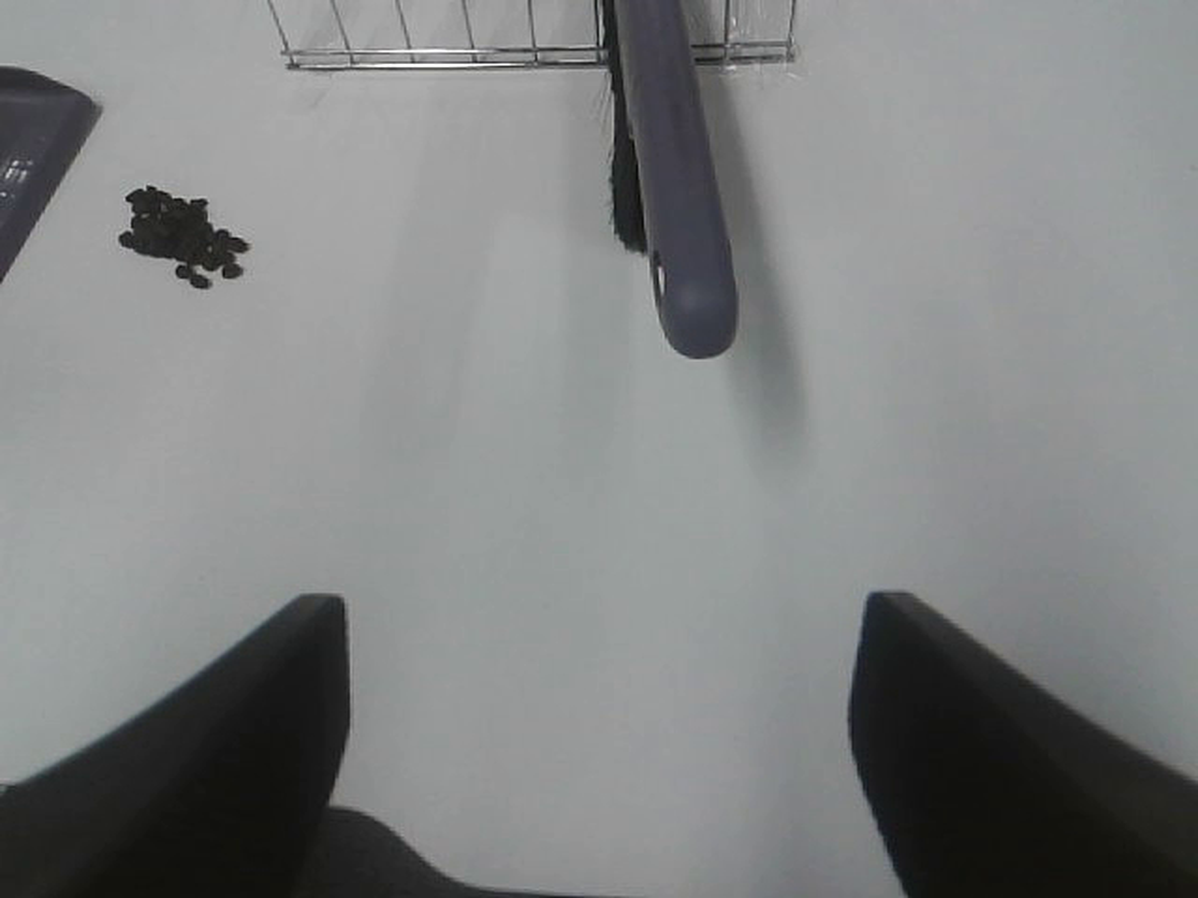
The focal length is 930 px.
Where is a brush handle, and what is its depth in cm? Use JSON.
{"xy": [665, 169], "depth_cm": 33.2}
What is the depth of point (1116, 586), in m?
0.40
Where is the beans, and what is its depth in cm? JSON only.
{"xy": [180, 234], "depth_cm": 50.6}
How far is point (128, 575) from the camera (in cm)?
42.9
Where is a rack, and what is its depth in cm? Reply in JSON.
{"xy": [467, 36], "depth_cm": 56.8}
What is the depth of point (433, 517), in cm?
43.1
